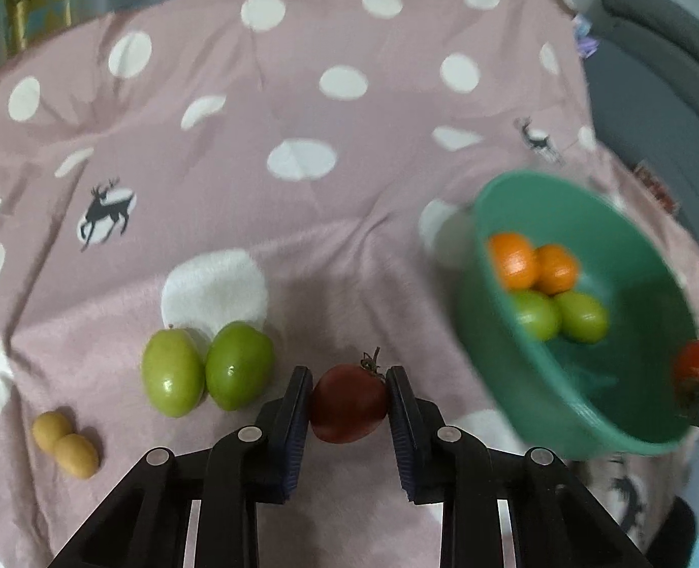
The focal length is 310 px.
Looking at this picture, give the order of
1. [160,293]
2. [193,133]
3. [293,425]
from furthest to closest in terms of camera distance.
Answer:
[193,133] > [160,293] > [293,425]

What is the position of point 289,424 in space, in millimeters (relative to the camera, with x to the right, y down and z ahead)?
(-17, 40, 82)

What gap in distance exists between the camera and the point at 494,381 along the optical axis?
5.39 inches

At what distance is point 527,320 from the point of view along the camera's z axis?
0.168m

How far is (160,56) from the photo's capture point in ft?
0.949

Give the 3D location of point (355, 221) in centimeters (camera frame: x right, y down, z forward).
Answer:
(0.4, -4.0, 19.7)

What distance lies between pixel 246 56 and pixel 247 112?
4.71 inches

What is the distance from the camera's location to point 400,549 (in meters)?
0.112

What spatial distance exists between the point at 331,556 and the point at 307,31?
57.1 cm

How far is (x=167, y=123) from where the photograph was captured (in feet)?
1.064

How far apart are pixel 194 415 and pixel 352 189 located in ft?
0.700

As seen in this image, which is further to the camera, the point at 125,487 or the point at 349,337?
the point at 349,337

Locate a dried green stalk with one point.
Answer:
(370, 363)

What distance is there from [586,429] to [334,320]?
0.461ft

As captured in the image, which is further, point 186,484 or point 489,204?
point 489,204

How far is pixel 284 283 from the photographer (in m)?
0.187

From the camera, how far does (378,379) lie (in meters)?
0.113

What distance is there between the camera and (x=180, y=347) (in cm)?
13.8
